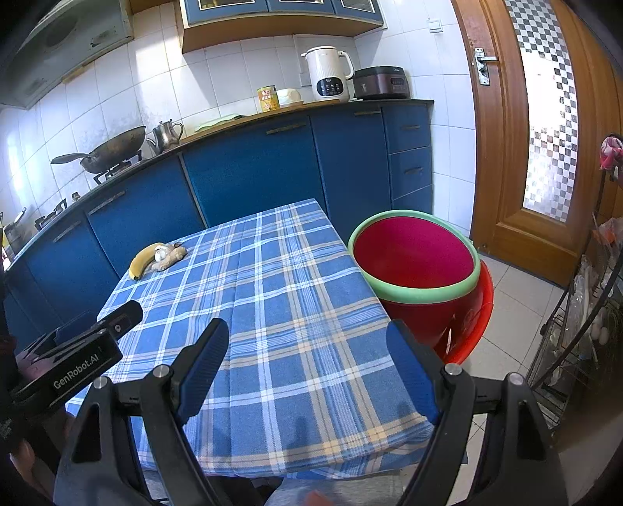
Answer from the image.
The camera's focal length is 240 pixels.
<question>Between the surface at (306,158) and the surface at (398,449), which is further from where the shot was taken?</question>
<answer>It would be the surface at (306,158).</answer>
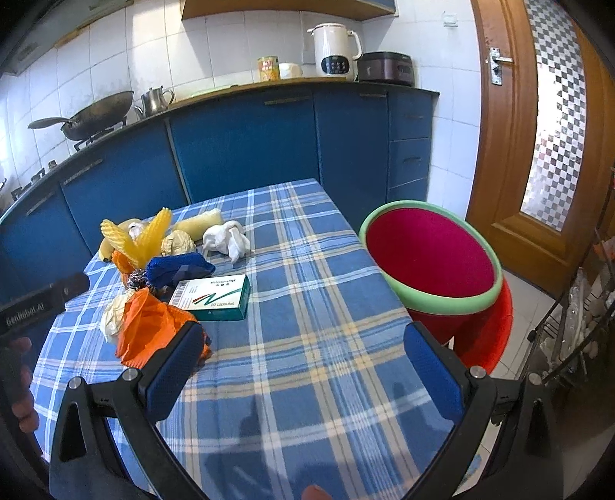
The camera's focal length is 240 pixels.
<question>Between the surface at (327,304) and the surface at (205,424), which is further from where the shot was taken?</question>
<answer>It would be the surface at (327,304).</answer>
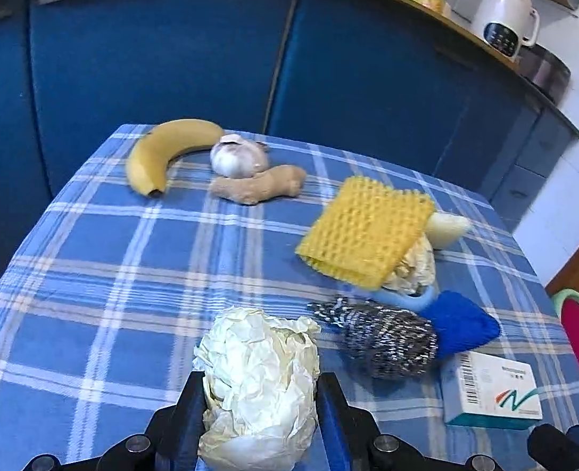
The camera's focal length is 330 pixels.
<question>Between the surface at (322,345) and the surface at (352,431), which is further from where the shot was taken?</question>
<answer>It would be the surface at (322,345).</answer>
